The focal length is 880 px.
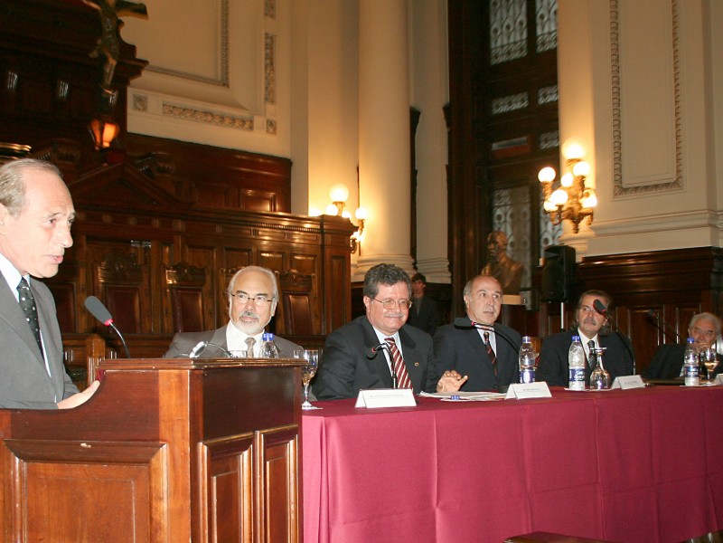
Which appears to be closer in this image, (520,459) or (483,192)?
(520,459)

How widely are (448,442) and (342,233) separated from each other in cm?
748

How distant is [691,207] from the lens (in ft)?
24.1

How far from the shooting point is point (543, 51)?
1081cm

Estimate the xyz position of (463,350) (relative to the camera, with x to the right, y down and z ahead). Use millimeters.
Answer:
(512, 398, 4426)

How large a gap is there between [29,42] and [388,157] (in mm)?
4244

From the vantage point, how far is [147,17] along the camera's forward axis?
392 inches

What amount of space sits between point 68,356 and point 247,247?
3.36m

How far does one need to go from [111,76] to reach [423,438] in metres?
7.71

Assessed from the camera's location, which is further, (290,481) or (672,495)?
(672,495)

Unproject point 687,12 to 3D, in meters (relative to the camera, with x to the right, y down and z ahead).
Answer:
(2.78, -2.21, 7.49)

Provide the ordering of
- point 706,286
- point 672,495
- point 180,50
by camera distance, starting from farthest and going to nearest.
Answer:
point 180,50 → point 706,286 → point 672,495

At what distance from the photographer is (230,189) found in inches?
432

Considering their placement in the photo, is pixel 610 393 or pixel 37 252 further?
pixel 610 393

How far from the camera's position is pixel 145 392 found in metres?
1.55

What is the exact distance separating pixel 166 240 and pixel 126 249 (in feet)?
1.50

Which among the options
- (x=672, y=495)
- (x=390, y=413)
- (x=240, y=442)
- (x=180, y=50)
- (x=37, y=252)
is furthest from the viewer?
(x=180, y=50)

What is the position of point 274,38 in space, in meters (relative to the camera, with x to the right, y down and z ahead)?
(-1.13, -3.01, 11.44)

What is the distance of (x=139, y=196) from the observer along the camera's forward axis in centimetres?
864

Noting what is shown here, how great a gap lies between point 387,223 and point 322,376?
7.25 meters

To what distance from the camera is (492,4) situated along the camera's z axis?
11585 millimetres

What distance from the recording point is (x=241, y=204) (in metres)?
11.1

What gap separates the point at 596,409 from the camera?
10.0ft
